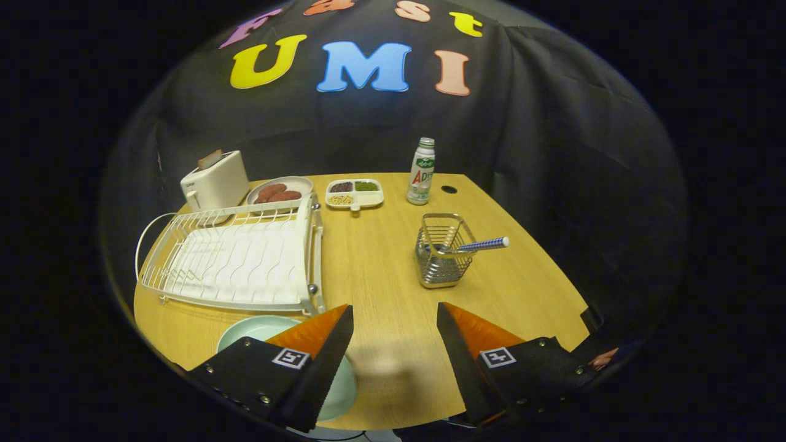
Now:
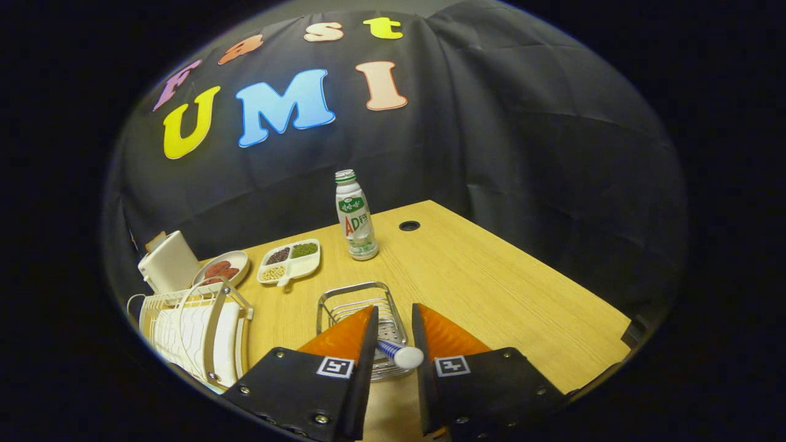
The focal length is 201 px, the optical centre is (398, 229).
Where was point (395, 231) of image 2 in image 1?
[438, 190]
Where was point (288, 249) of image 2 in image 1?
[350, 183]
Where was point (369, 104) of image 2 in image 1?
[438, 86]
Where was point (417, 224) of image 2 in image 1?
[455, 190]
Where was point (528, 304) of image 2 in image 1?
[521, 256]
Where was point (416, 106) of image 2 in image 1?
[474, 98]
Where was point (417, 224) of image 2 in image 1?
[454, 190]
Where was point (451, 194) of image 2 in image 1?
[477, 175]
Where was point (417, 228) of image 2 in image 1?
[454, 192]
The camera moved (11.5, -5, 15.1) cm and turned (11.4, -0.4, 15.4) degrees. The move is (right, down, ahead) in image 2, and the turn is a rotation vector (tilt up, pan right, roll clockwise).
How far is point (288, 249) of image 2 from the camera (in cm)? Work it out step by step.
In image 1: (350, 183)
Lens distortion: too large to triangulate
Depth ≈ 44.7 cm
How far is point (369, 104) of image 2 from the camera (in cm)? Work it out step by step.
In image 1: (438, 86)
Lens distortion: too large to triangulate
Depth ≈ 61.1 cm
